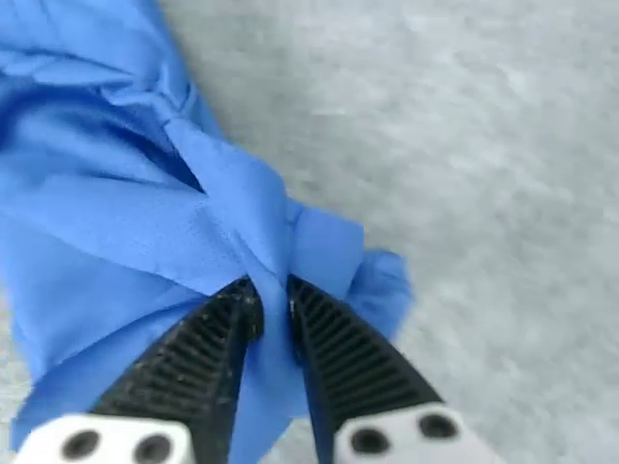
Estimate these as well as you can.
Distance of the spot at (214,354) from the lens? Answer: That's 98 mm.
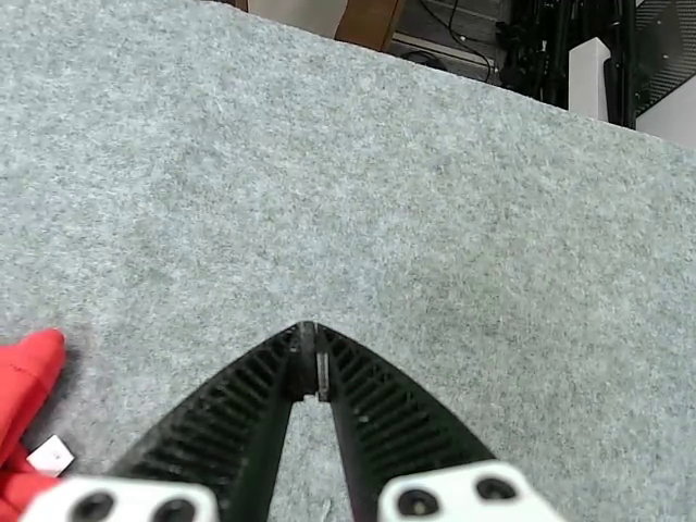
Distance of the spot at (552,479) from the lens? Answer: That's 256 mm.
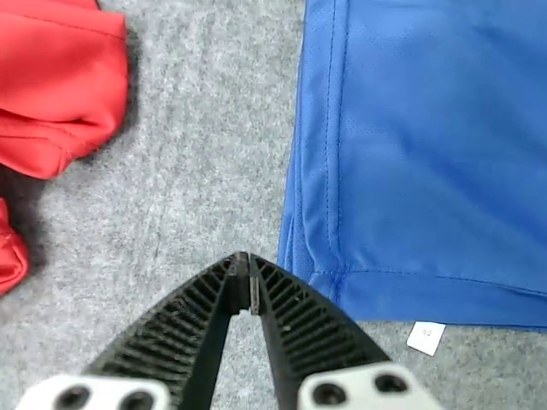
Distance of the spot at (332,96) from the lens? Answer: That's 183 mm.
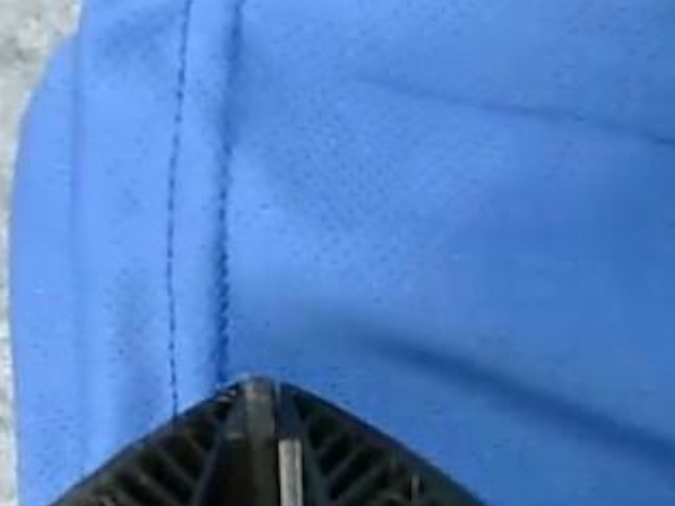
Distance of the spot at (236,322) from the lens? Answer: That's 133 mm.
